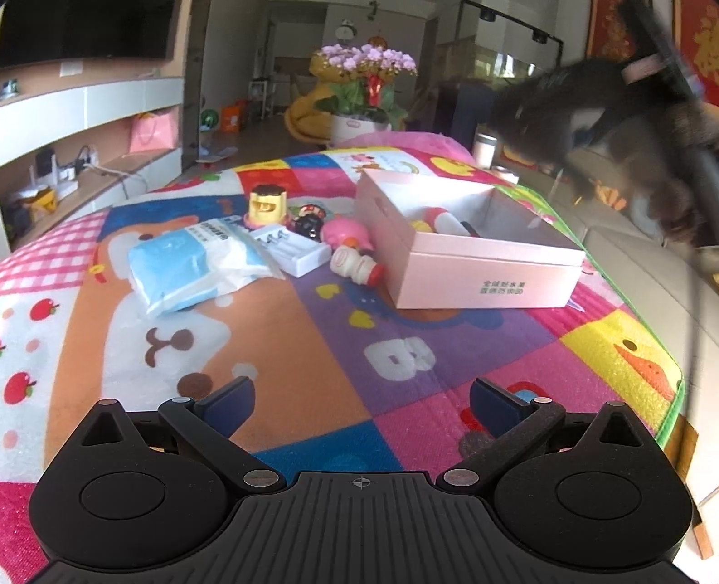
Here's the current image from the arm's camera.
Can you see the toy? (Y/N)
Y
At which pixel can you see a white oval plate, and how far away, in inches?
not found
Using depth, how far is the colourful play mat at column 314, row 352 from the point at column 434, row 149?
30.2 inches
